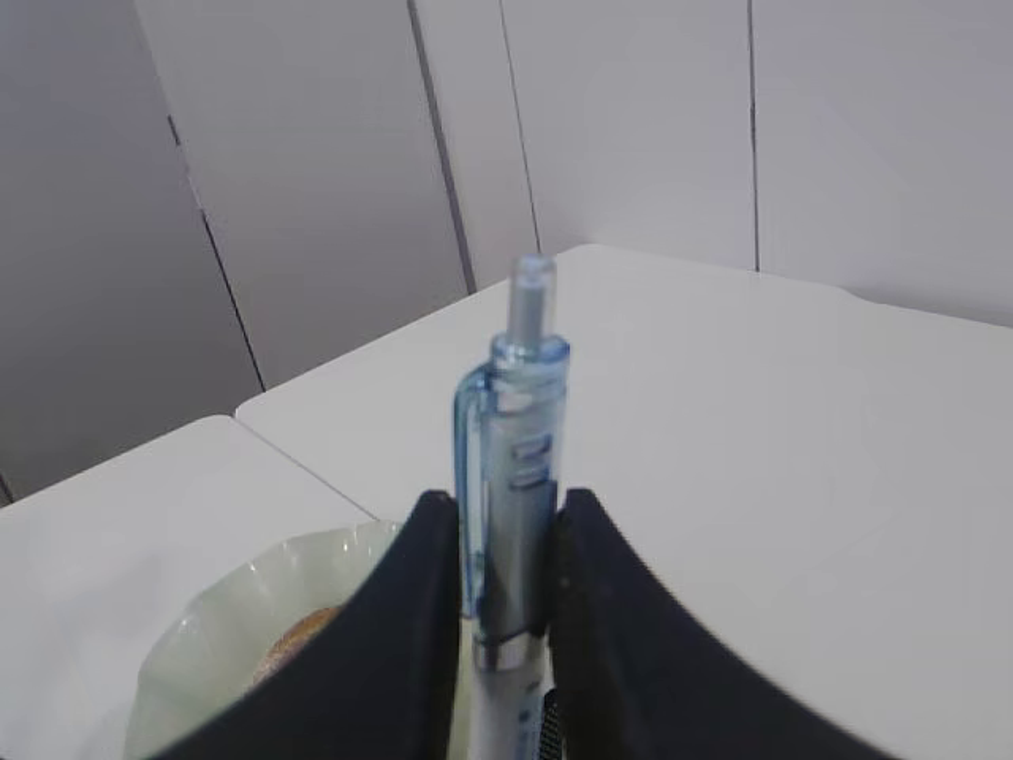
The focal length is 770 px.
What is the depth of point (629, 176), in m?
1.088
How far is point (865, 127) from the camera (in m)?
0.823
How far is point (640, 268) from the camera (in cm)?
108.0
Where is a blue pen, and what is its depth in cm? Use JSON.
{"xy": [508, 404], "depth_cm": 10.2}
